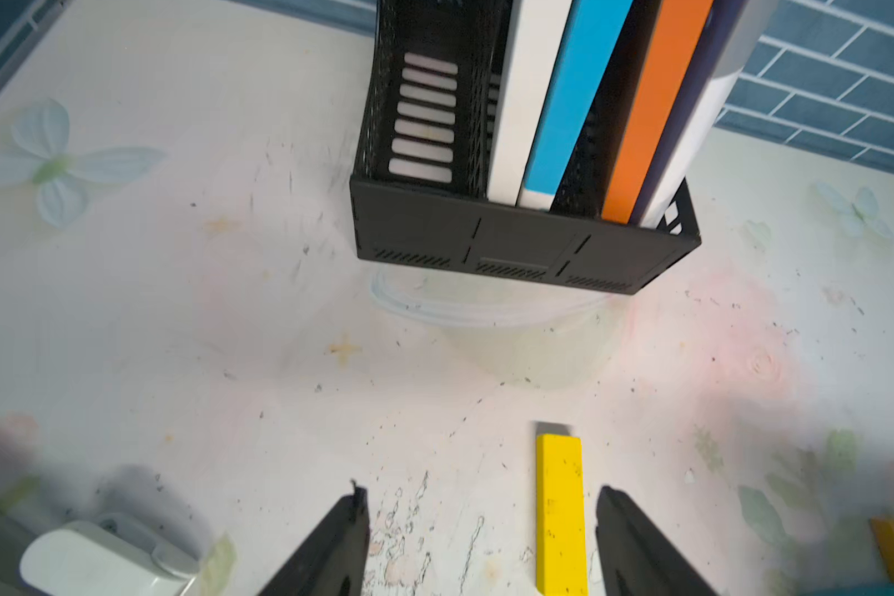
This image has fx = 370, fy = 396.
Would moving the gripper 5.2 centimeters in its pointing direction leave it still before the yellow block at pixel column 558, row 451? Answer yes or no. yes
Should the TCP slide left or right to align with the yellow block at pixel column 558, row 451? right
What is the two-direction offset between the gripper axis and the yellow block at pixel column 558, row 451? right by 5.2 centimeters; down by 13.5 centimeters
